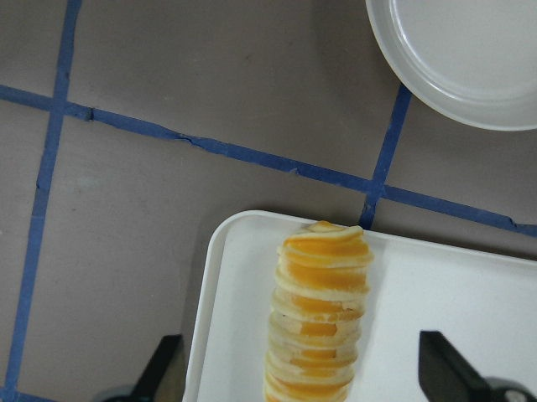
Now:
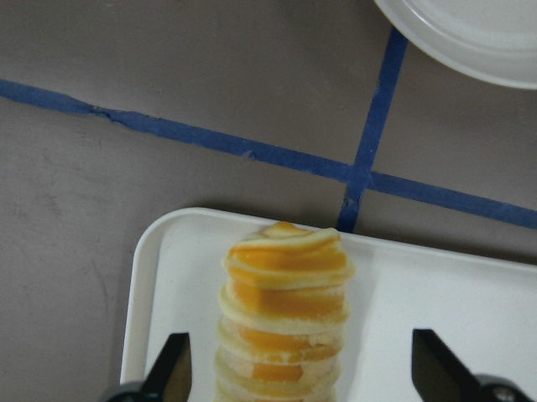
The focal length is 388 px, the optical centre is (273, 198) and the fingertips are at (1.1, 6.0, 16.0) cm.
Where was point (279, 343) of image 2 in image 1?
[322, 307]
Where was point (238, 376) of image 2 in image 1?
[289, 333]
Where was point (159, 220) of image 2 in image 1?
[228, 219]
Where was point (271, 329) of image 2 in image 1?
[317, 296]
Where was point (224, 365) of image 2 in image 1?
[277, 325]
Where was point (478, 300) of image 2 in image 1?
[462, 281]
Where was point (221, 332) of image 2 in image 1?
[275, 300]
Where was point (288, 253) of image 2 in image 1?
[329, 242]
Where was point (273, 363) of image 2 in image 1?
[317, 321]
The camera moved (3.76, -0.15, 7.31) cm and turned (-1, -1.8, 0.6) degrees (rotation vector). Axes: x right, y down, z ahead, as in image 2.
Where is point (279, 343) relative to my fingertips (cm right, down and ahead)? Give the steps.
Match in image 1: (322, 307)
Lens distortion: small
With the camera's turn undone = (322, 307) rotated by (1, 1.8, -0.6) degrees = (335, 300)
Shift in x = 335 - 279 = 56 px
Pixels from centre = 335 - 273 = 62 px
Depth = (focal length * move right - pixels from centre * move ahead) / shift = (388 * 3.76 - 62 * 7.31) / 56 = (1458.88 - 453.22) / 56 = 1005.66 / 56 = 18.0 cm
Right of the camera = (x - centre x) * depth / focal length = (279 - 273) * 18.0 / 388 = 0.3 cm
Down from the camera = (y - centre y) * depth / focal length = (343 - 198) * 18.0 / 388 = 6.7 cm
Offset = (right, down, depth) - fingertips = (0.3, 6.7, 18.0) - (1.1, 6.0, 16.0) = (-0.8, 0.7, 2.0) cm
Would the fingertips close on that exact spot? no
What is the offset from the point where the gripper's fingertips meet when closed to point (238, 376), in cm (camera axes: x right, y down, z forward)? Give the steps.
Match in image 1: (289, 333)
Lens distortion: small
With the camera's turn undone = (289, 333) rotated by (1, 1.8, -0.6) degrees = (302, 325)
Shift in x = 302 - 238 = 64 px
Pixels from centre = 302 - 273 = 29 px
Depth = (focal length * move right - pixels from centre * move ahead) / shift = (388 * 3.76 - 29 * 7.31) / 64 = (1458.88 - 211.99) / 64 = 1246.89 / 64 = 19.5 cm
Right of the camera = (x - centre x) * depth / focal length = (238 - 273) * 19.5 / 388 = -1.8 cm
Down from the camera = (y - centre y) * depth / focal length = (376 - 198) * 19.5 / 388 = 8.9 cm
Offset = (right, down, depth) - fingertips = (-1.8, 8.9, 19.5) - (1.1, 6.0, 16.0) = (-2.9, 2.9, 3.5) cm
Would the fingertips close on that exact spot? no
